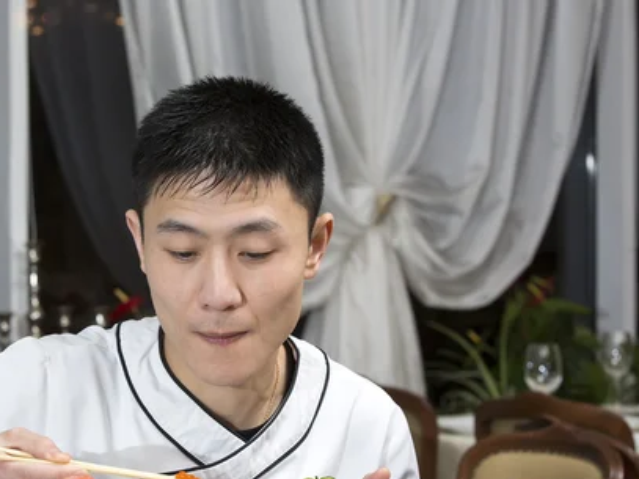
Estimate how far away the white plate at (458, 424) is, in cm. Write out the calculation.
Endpoints: (437, 424), (474, 424)
Physical span ~ 12.1 cm
Span in the image = 474 - 437 = 37 px
Focal length ~ 1280 px
Depth = focal length * physical span / span in the image = 1280 * 12.1 / 37 = 418.6 cm
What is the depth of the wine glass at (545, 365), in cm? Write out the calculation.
Endpoints: (547, 342), (547, 395)
Physical span ~ 16.8 cm
Span in the image = 395 - 342 = 53 px
Depth = focal length * physical span / span in the image = 1280 * 16.8 / 53 = 405.7 cm
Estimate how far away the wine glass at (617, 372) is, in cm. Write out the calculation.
Endpoints: (618, 329), (617, 408)
Physical span ~ 27.3 cm
Span in the image = sqrt((618 - 617)**2 + (408 - 329)**2) = 79 px
Depth = focal length * physical span / span in the image = 1280 * 27.3 / 79 = 442.3 cm
